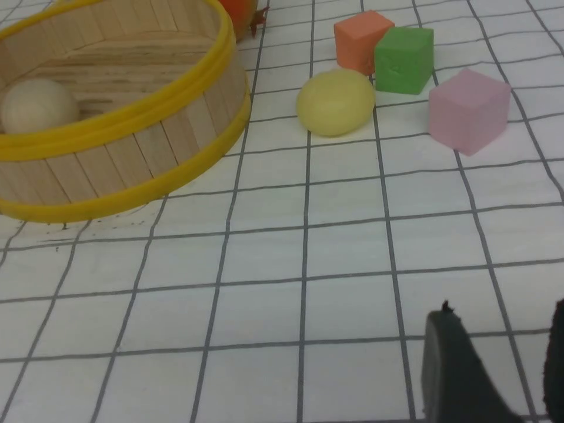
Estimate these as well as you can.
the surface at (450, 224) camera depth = 0.298m
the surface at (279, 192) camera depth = 0.348m
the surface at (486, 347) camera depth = 0.241m
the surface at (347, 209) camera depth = 0.323m
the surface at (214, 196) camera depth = 0.358m
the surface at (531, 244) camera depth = 0.277m
